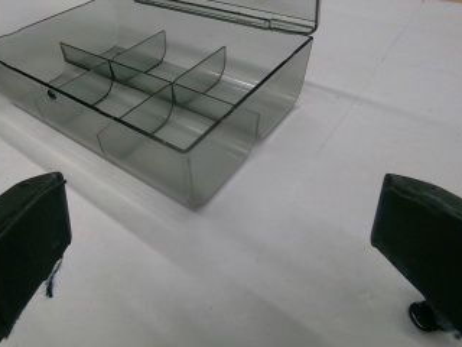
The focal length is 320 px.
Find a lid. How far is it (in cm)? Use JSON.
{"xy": [267, 18], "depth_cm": 19.6}
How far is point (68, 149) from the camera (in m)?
0.196
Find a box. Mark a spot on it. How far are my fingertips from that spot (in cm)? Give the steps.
Where the fingertips would meet: pixel (219, 191), depth ≈ 11.2 cm
Box: pixel (185, 93), depth ≈ 18.9 cm
Ahead = object depth − fingertip depth = 18.9 − 11.2 = 7.7 cm
Right of the fingertips ≈ -1.4 cm
Down from the fingertips ≈ -5.5 cm
Straight-line distance = √(ahead² + right² + down²) = √(7.7² + (-1.4)² + (-5.5)²) = 9.6 cm
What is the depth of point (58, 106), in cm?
17.0
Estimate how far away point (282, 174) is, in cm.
17.1
